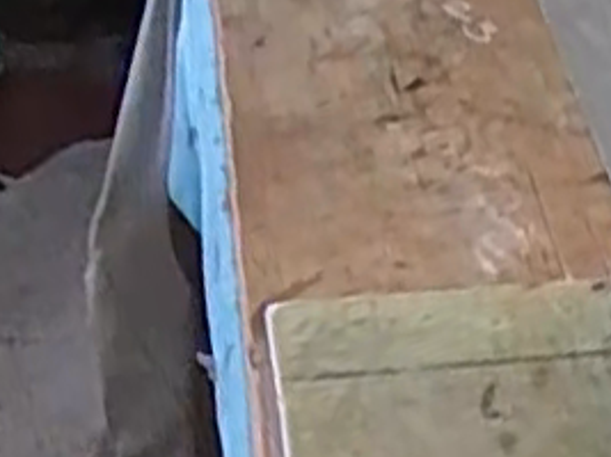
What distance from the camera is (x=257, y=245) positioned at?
0.538 metres

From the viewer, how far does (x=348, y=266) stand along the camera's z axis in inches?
20.31

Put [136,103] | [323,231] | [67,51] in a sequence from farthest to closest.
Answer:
[67,51]
[136,103]
[323,231]

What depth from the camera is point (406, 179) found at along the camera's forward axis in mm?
557

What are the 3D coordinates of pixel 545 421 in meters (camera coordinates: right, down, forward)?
(0.075, 0.061, 0.430)

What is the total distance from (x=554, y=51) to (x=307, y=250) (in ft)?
0.536

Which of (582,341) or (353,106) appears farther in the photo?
(353,106)

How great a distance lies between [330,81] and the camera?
0.612 meters

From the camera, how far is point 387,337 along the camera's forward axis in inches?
18.02

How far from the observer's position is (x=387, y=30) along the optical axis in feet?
2.065

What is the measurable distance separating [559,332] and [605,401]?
0.103 feet

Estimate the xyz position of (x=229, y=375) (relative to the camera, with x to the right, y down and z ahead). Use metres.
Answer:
(-0.027, 0.054, 0.514)

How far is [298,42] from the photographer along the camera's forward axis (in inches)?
24.61

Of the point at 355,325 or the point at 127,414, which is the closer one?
the point at 355,325

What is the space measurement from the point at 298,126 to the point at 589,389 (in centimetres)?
19.6

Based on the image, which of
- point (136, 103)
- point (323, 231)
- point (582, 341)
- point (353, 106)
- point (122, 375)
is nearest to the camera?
point (582, 341)

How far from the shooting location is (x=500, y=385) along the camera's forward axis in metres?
0.441

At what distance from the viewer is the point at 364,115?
1.921 feet

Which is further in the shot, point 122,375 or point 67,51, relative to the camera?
point 67,51

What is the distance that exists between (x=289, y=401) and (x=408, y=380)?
39mm

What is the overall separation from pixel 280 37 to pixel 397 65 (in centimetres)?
6.2

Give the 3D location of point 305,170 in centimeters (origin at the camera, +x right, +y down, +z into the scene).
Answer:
(0.0, -2.4, 56.5)

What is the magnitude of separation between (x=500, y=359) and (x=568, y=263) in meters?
0.083
